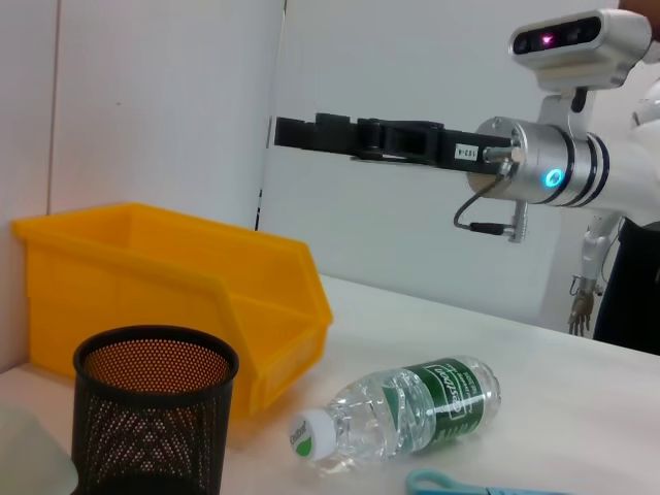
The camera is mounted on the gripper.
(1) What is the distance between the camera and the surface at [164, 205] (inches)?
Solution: Depth: 26.3 in.
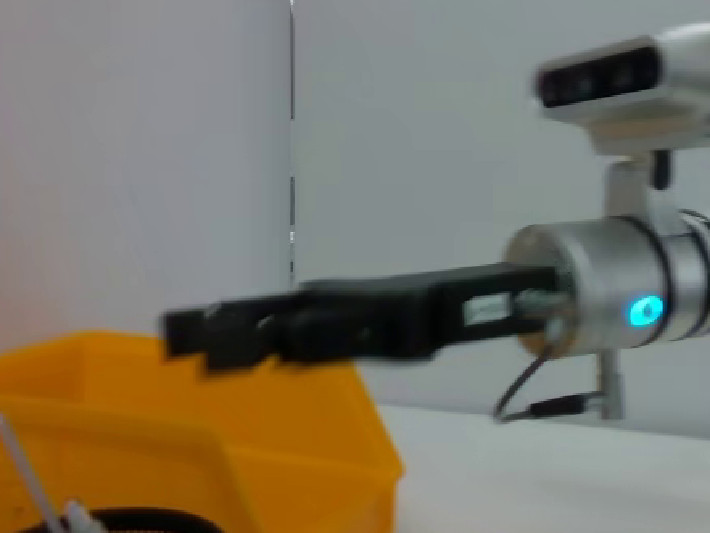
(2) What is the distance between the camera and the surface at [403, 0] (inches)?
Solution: Depth: 33.0 in.
